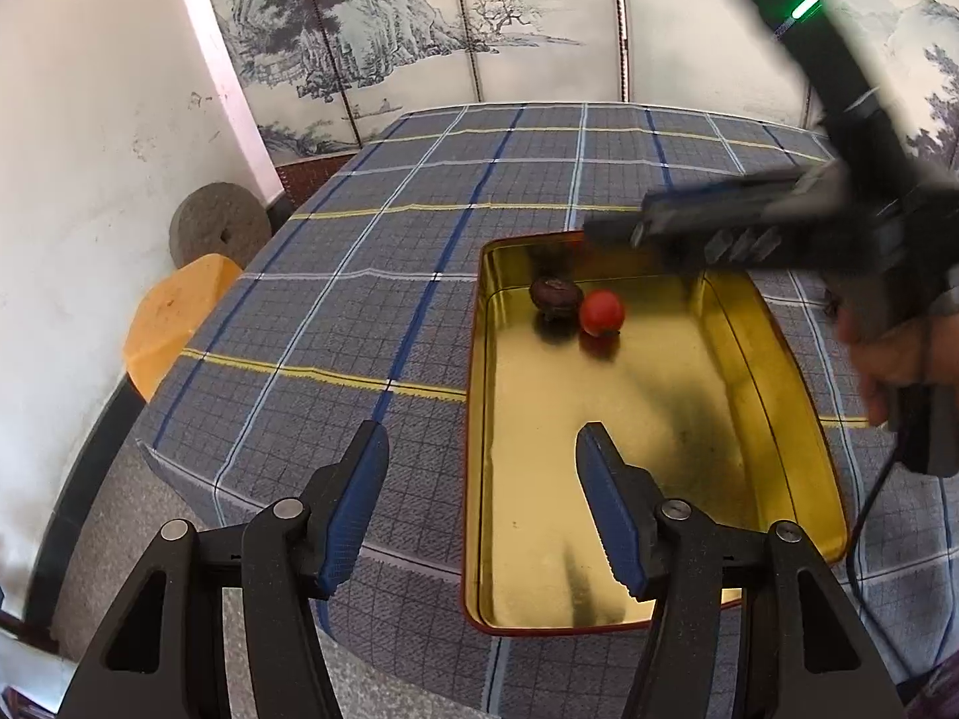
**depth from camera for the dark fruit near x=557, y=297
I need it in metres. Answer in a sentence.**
The dark fruit near x=557, y=297 appears at a camera distance of 0.27 m.

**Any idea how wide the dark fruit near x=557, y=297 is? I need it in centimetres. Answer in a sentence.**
Measured across, the dark fruit near x=557, y=297 comes to 3 cm.

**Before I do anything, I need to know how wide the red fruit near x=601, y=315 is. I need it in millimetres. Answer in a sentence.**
A grasp on the red fruit near x=601, y=315 requires a jaw opening of about 30 mm.

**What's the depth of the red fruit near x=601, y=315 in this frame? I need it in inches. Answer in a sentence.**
The distance between the lens and the red fruit near x=601, y=315 is 10 in.

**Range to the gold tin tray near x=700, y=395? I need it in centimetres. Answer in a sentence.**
The camera is separated from the gold tin tray near x=700, y=395 by 22 cm.

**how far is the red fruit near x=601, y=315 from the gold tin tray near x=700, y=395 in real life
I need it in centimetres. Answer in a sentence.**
Taking depth into account, the gold tin tray near x=700, y=395 and the red fruit near x=601, y=315 are 8 cm apart.

